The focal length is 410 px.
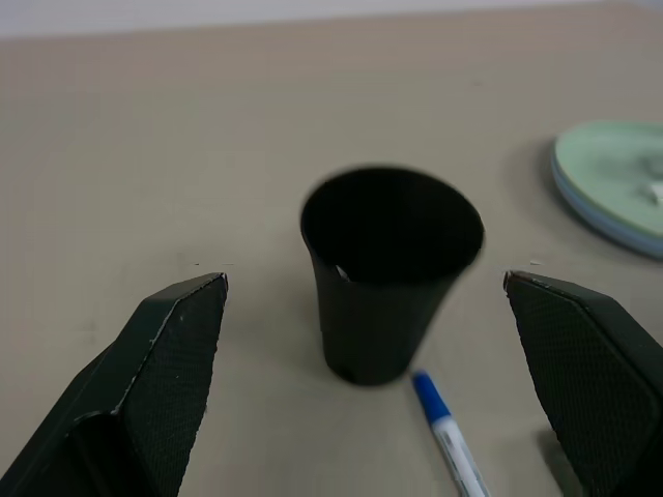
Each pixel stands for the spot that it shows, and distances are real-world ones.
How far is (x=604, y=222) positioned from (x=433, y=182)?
0.219 m

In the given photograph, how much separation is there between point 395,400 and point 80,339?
20.6 centimetres

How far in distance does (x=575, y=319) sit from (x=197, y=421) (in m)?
0.076

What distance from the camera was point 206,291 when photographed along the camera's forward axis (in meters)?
0.089

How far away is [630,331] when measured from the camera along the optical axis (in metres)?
0.067

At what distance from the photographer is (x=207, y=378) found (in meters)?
0.089

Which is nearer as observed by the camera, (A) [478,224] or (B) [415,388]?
(A) [478,224]

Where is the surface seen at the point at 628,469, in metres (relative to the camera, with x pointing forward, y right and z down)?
(0.062, 0.046, 0.033)

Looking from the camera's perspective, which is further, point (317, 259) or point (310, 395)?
point (310, 395)

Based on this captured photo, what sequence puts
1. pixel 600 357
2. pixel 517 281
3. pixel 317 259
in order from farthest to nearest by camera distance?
pixel 317 259
pixel 517 281
pixel 600 357

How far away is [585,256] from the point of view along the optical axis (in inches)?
13.02

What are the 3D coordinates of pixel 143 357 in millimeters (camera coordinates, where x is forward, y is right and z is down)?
(63, -29, 16)

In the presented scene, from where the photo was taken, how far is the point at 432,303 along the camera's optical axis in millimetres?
192

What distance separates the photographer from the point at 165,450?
0.068 meters

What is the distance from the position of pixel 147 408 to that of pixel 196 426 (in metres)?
0.022

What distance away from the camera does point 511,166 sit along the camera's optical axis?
413mm

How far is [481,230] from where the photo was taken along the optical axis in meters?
0.188

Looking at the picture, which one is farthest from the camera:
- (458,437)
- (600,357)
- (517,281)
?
(458,437)

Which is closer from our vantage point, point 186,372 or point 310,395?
point 186,372

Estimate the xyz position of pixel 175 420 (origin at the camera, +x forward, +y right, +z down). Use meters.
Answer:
(0.071, -0.027, 0.029)

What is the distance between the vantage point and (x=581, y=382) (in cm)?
7.2

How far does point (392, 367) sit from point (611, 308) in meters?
0.173

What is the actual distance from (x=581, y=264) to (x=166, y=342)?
34.3cm
